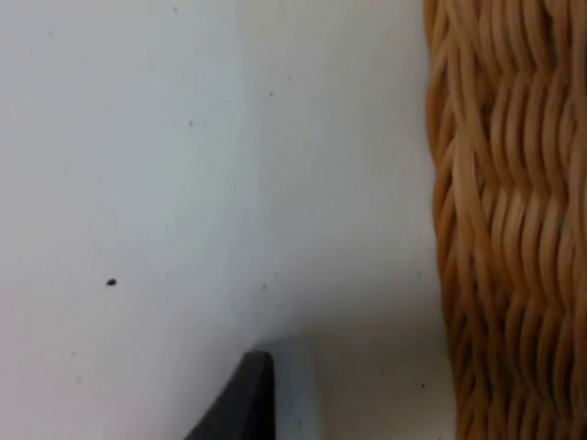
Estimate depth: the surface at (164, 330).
~0.114 meters
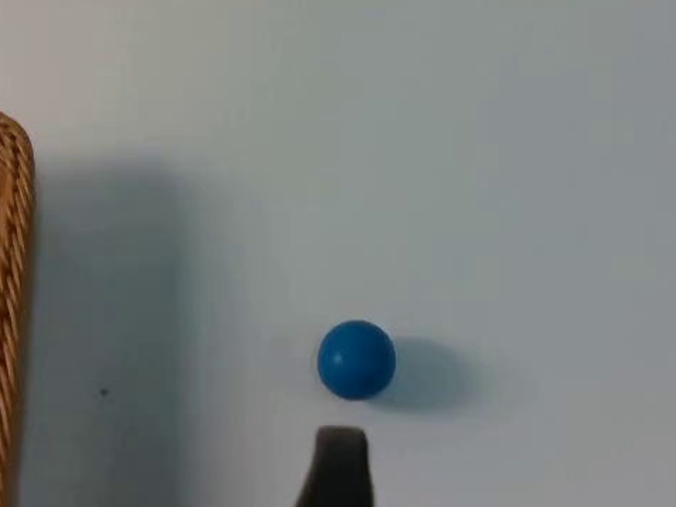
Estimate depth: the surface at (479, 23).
~0.606 meters
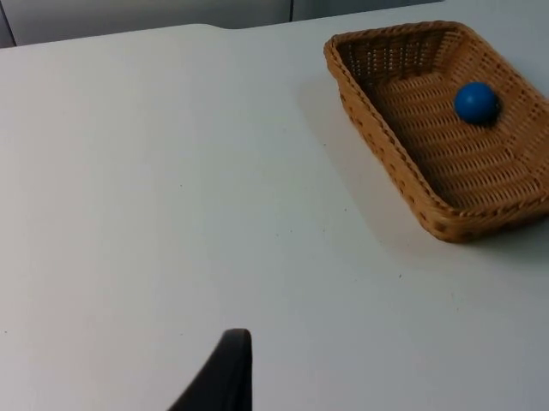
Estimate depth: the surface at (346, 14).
~0.851 meters
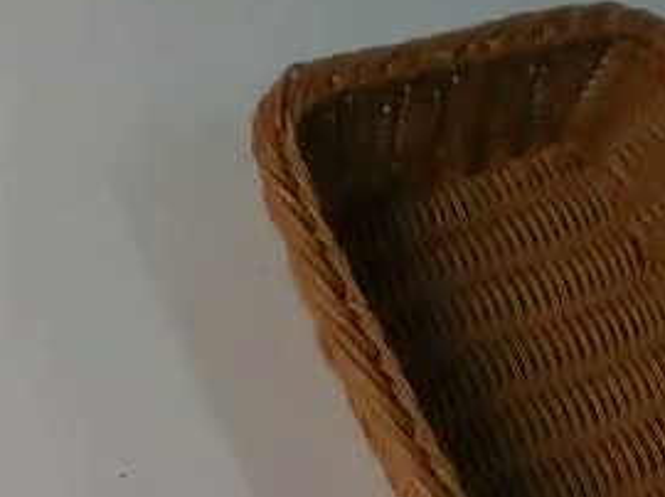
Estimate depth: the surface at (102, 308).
~0.527 meters
